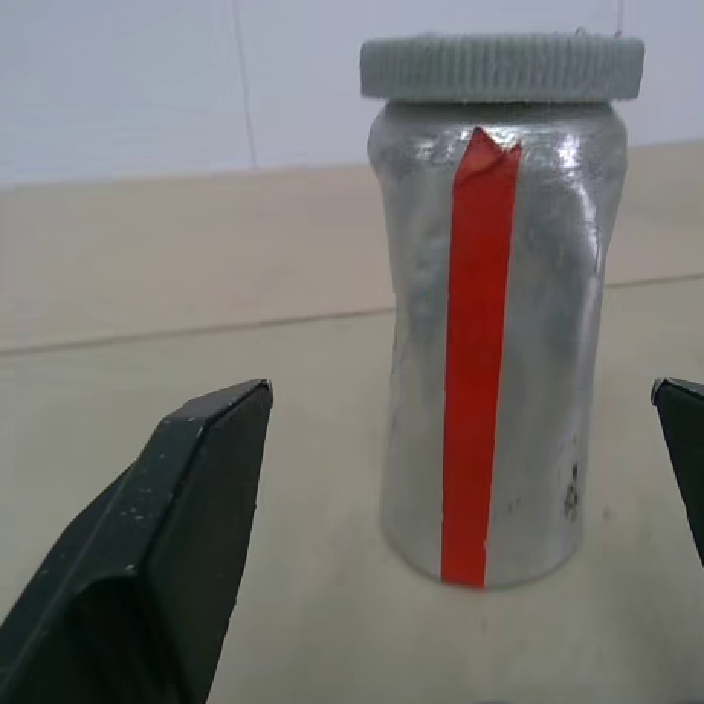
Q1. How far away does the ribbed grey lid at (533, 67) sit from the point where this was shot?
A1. Approximately 8.7 cm

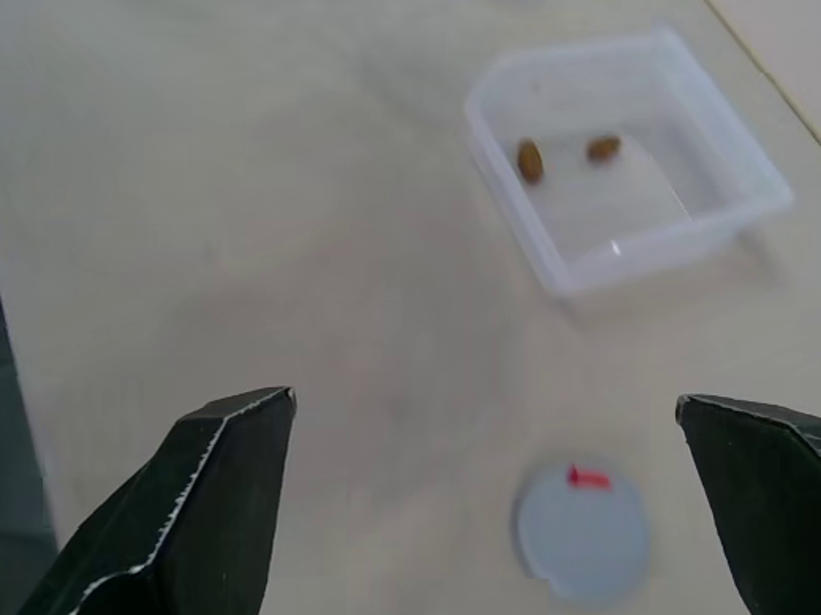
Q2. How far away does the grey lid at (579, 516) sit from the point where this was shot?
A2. Approximately 21.9 cm

